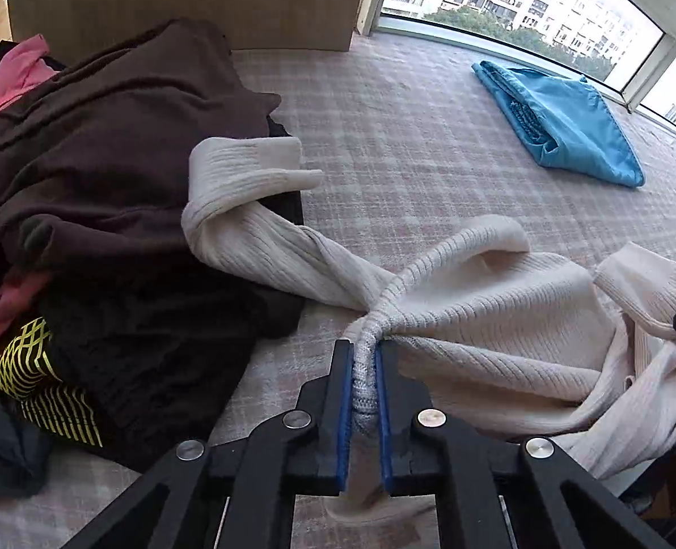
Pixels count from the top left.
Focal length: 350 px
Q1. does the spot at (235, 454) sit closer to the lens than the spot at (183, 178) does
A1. yes

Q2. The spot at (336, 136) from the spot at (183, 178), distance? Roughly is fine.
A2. 193 millimeters

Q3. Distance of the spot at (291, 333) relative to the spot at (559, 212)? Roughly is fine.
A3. 363 millimeters

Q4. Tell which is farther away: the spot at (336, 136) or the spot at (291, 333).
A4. the spot at (336, 136)

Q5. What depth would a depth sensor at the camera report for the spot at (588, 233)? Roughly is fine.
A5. 376 millimeters

